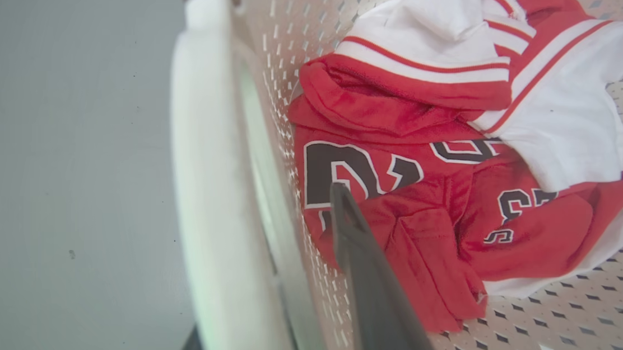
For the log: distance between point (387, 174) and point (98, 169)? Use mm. 421
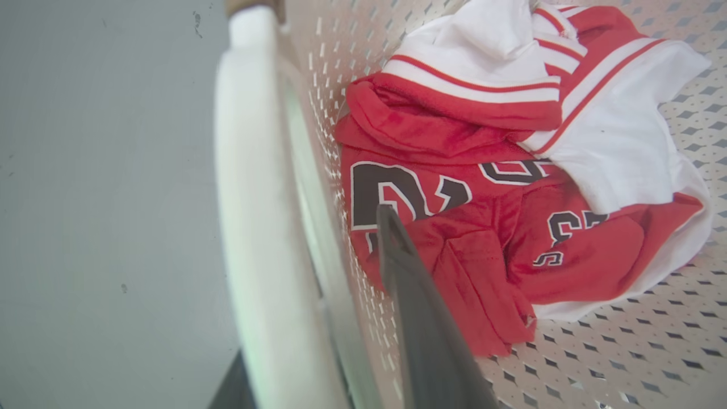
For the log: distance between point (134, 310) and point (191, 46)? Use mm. 399
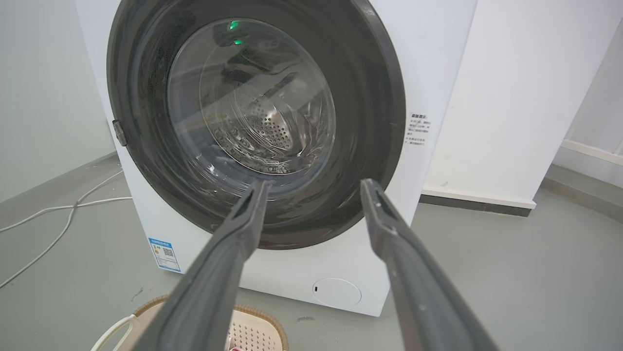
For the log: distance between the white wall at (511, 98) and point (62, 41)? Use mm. 1705
